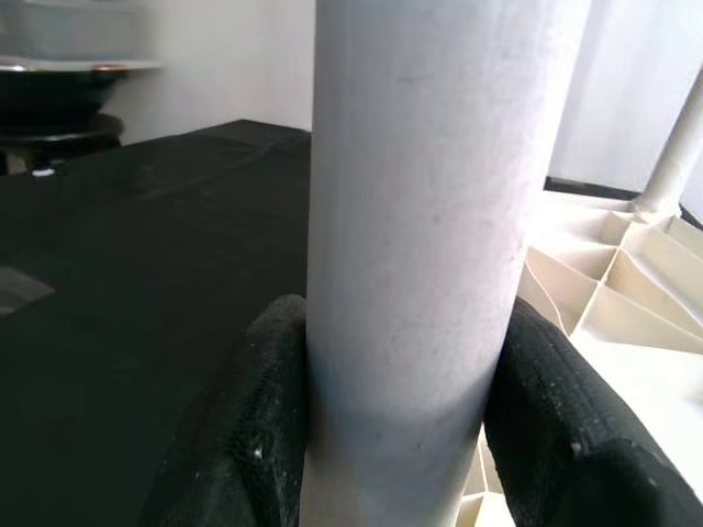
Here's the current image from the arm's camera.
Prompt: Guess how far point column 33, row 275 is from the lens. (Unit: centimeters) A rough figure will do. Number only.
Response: 35

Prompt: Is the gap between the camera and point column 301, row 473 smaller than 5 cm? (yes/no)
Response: no

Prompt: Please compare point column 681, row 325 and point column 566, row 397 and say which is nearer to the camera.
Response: point column 566, row 397

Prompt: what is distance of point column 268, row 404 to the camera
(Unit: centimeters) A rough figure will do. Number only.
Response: 6

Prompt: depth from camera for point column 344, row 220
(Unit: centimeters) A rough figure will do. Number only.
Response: 6

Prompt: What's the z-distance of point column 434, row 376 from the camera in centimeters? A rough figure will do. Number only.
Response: 7

